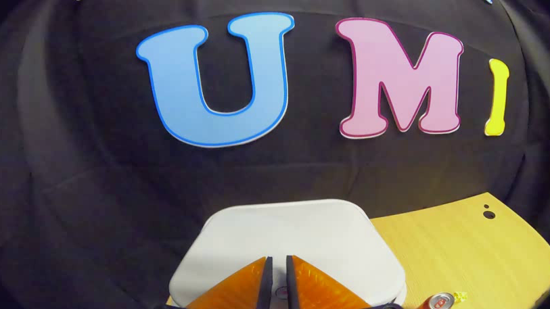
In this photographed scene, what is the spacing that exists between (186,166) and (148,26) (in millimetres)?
397

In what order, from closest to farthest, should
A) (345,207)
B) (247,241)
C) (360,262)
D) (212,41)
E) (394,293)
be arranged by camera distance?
1. (394,293)
2. (360,262)
3. (247,241)
4. (345,207)
5. (212,41)

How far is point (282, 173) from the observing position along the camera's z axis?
518 millimetres

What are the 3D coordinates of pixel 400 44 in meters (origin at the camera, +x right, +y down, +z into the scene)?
(0.270, -0.275, 0.358)

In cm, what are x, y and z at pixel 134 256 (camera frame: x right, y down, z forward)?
(-50.1, 40.3, 56.5)

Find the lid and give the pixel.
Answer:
[291, 237]

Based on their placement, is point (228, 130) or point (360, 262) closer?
point (360, 262)

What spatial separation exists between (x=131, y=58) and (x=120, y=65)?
37mm

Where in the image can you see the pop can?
[433,305]

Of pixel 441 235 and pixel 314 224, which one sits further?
pixel 441 235

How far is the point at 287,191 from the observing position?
21.54 inches

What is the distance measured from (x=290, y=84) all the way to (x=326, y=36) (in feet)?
0.46

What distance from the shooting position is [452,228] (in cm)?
48.0

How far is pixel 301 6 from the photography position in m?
0.34

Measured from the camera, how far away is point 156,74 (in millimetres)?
382

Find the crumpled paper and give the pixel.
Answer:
(459,297)

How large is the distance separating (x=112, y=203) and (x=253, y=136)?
0.52 metres

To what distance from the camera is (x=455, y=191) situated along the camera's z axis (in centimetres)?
55.8

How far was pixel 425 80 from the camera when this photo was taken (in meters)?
0.39

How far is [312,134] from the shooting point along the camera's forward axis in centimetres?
47.1
